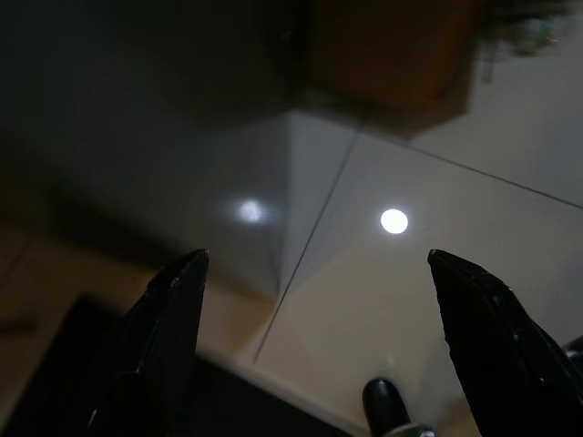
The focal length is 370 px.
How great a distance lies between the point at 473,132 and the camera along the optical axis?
835mm

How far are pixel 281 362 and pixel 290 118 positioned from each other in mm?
548

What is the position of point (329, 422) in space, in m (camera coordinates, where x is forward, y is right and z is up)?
(0.656, 0.069, -0.373)

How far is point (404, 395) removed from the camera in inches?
25.19

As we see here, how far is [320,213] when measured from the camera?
78.7 cm

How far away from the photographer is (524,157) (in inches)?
32.30

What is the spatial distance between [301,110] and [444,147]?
344 mm

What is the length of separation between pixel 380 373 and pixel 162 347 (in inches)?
26.55

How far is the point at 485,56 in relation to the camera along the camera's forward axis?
0.86 m

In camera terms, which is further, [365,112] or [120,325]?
[365,112]

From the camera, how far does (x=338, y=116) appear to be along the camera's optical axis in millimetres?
864

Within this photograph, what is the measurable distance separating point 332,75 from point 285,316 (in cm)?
56.0

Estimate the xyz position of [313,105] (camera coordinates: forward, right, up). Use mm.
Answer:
(875, 54, 272)

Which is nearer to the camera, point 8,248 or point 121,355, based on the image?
point 121,355

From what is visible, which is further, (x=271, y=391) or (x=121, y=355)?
(x=271, y=391)

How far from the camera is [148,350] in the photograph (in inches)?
2.75

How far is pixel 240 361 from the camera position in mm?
716

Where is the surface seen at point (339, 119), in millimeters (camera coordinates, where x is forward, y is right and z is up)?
(861, 113, 233)

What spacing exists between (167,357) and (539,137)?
979 mm

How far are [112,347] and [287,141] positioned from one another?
2.696 ft

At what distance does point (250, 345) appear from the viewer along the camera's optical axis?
0.72m
